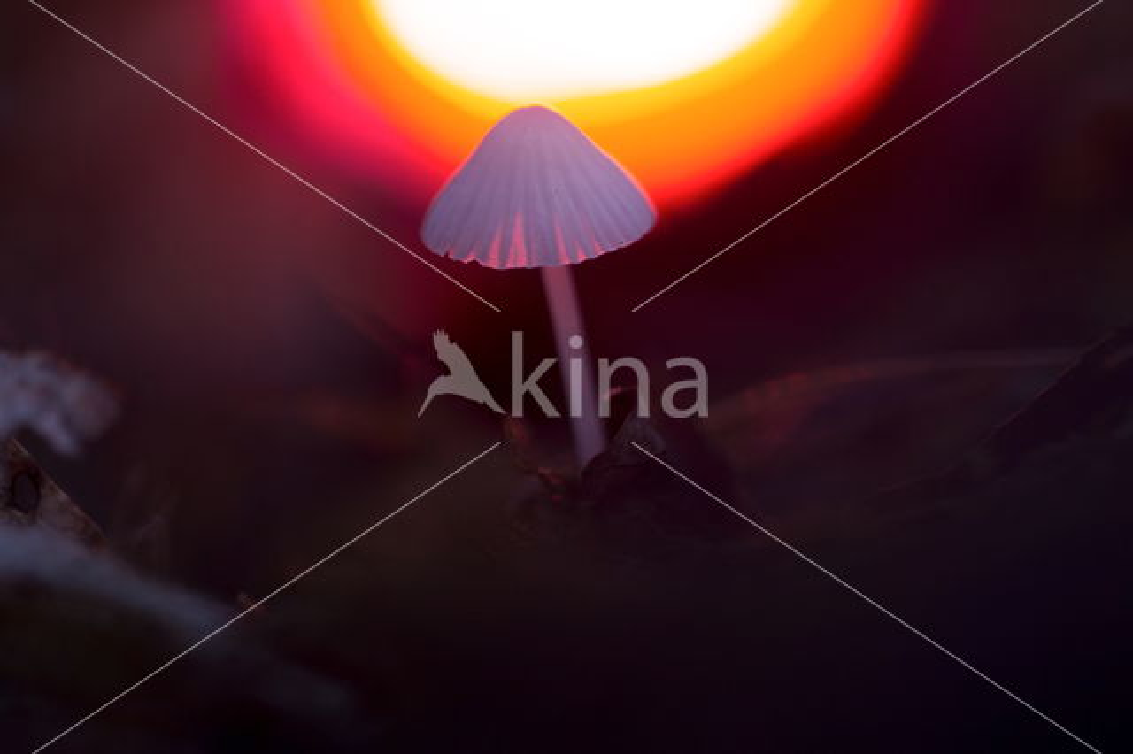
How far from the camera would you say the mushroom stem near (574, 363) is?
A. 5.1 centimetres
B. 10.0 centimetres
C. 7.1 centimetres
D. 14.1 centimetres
D
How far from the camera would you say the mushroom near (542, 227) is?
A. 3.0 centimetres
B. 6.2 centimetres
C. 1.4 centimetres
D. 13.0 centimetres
D
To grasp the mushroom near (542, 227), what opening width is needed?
1.9 centimetres
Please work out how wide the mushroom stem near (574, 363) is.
0.3 centimetres
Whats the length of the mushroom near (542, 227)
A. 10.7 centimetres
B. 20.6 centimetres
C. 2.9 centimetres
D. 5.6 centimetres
C
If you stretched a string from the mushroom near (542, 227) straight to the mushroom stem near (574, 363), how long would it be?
1.6 centimetres
